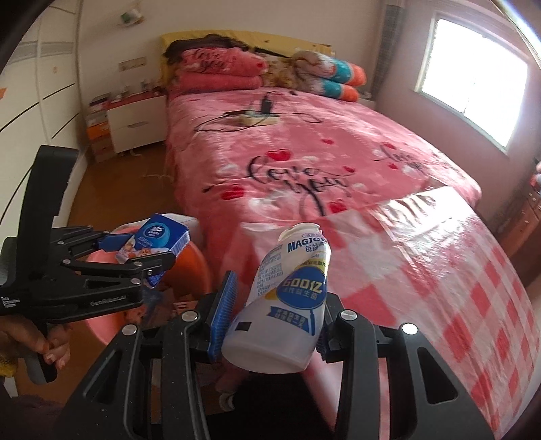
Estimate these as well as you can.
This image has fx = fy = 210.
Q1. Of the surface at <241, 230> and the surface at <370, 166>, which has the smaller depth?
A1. Between the surface at <241, 230> and the surface at <370, 166>, the one more in the foreground is the surface at <241, 230>.

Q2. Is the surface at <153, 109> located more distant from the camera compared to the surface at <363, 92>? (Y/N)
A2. N

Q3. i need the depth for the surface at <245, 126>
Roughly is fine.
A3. The surface at <245, 126> has a depth from the camera of 739 millimetres.

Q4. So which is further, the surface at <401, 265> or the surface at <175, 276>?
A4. From the camera's viewpoint, the farther of the surface at <401, 265> and the surface at <175, 276> is the surface at <175, 276>.

